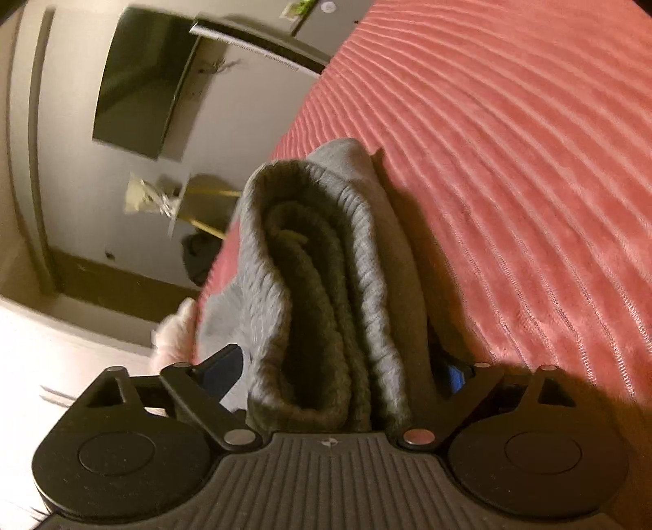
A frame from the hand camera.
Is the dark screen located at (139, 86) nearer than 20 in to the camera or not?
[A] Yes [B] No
[B] No
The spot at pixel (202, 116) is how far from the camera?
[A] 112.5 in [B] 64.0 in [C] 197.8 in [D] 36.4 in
[B] 64.0 in
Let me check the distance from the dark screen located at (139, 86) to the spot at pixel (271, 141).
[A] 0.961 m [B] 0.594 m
[A] 0.961 m
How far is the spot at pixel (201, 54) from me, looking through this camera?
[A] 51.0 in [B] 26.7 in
[A] 51.0 in
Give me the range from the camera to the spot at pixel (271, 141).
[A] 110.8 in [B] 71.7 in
[B] 71.7 in
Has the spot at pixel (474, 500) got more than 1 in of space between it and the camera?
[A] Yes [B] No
[A] Yes
